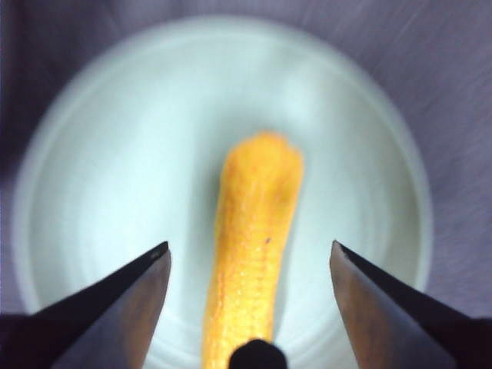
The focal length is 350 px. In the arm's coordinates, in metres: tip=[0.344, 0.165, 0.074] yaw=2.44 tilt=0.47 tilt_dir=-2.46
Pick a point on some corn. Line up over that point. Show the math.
Corn: pixel (254, 246)
Spot straight below the gripper: (246, 245)
Offset right in the picture ≈ 0.003 m
Offset up in the picture ≈ -0.001 m
Picture right, in the arm's axes = (cos(yaw), sin(yaw)) = (cos(2.44), sin(2.44)) = (-0.764, 0.645)
Picture up, in the arm's axes = (-sin(yaw), cos(yaw)) = (-0.645, -0.764)
Move = offset right · picture right + offset up · picture up = 0.003 · (-0.764, 0.645) + (-0.001) · (-0.645, -0.764) = (-0.002, 0.003) m
New position = tip + move = (0.344, 0.165) + (-0.002, 0.003) = (0.342, 0.168) m
Distance to move = √((-0.002)² + 0.003²) = 0.004 m
Lined up to begin with (within 0.02 m)? 0.004 < 0.02, so yes
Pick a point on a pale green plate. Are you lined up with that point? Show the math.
Pale green plate: pixel (100, 153)
Spot straight below the gripper: (246, 245)
Offset right in the picture ≈ -0.074 m
Offset up in the picture ≈ 0.045 m
Picture right, in the arm's axes = (cos(yaw), sin(yaw)) = (cos(2.44), sin(2.44)) = (-0.764, 0.645)
Picture up, in the arm's axes = (-sin(yaw), cos(yaw)) = (-0.645, -0.764)
Move = offset right · picture right + offset up · picture up = -0.074 · (-0.764, 0.645) + 0.045 · (-0.645, -0.764) = (0.028, -0.082) m
New position = tip + move = (0.344, 0.165) + (0.028, -0.082) = (0.372, 0.083) m
Distance to move = √(0.028² + (-0.082)²) = 0.087 m
Lined up (within 0.02 m)? 0.087 ≥ 0.02, so no
